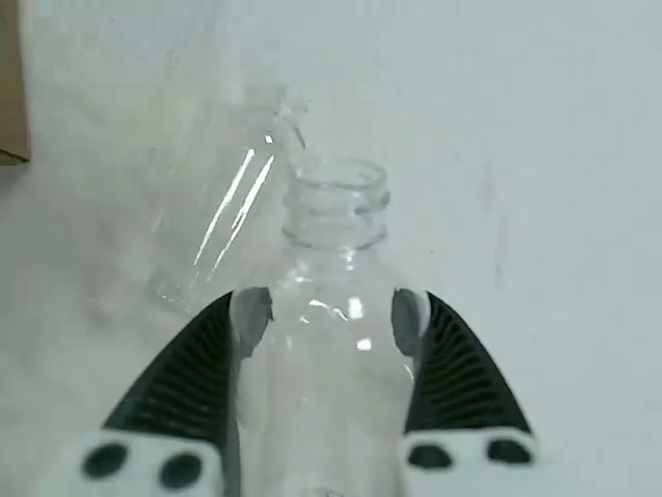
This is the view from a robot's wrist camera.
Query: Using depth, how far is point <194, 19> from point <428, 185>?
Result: 14.4cm
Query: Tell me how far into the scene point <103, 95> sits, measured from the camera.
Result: 22.9cm
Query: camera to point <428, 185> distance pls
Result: 24.4cm
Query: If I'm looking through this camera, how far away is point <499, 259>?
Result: 24.8cm
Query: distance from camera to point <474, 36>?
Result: 24.5cm
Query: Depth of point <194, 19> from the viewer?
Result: 23.2cm
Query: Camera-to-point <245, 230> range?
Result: 23.6cm
